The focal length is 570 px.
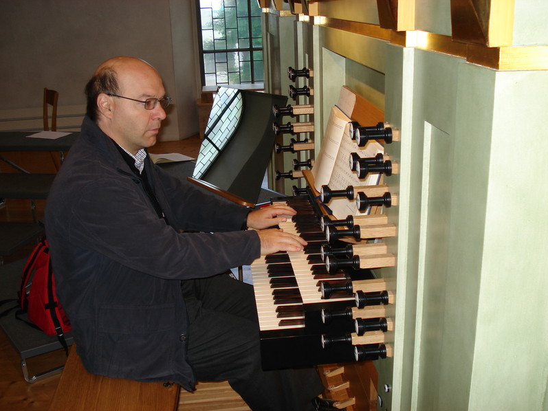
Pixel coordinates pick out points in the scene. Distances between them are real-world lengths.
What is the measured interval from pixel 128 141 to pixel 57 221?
433 mm

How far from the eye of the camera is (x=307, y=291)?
1787mm

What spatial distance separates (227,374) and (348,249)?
0.87 metres

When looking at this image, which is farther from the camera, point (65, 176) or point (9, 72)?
point (9, 72)

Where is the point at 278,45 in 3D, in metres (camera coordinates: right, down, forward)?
(0.03, -1.04, 3.72)

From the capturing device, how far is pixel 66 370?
206cm

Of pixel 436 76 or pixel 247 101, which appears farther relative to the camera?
pixel 247 101

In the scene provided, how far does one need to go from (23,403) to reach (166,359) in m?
1.39

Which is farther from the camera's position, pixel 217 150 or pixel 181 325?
pixel 217 150

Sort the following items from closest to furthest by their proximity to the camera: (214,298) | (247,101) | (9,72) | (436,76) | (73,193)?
1. (436,76)
2. (73,193)
3. (214,298)
4. (247,101)
5. (9,72)

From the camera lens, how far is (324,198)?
1.58 m

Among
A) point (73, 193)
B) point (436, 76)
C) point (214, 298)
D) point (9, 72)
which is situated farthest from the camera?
point (9, 72)

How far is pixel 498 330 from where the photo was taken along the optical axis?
962mm

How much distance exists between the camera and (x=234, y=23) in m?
8.93

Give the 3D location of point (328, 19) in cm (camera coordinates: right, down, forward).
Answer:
(21, -72, 221)

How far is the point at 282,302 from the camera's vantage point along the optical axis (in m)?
1.84

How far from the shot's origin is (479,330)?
961 mm

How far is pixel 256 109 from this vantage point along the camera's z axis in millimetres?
3018

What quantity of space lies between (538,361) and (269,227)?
1.55m

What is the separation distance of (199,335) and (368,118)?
39.0 inches

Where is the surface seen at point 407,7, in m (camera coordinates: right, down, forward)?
(0.27, -0.41, 1.17)

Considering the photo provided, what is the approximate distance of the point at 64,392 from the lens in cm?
191

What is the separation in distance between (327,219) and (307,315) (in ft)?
0.99
